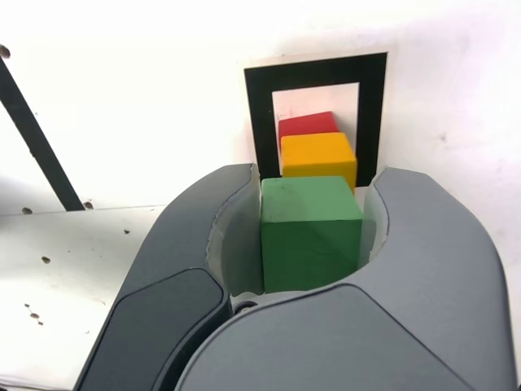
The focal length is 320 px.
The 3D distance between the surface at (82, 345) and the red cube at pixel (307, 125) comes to 0.44 meters.
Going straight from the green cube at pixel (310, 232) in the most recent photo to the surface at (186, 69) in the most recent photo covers 0.16 meters.
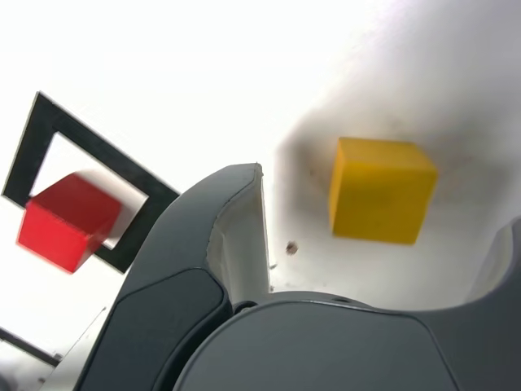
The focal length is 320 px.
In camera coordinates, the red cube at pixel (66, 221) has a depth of 0.18 meters.
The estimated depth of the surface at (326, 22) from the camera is 0.15 meters.
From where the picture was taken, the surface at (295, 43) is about 0.16 meters away.
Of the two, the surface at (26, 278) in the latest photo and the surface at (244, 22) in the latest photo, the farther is the surface at (26, 278) in the latest photo.
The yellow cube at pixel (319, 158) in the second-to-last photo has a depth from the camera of 0.18 meters.
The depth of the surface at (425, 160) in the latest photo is 0.14 meters.
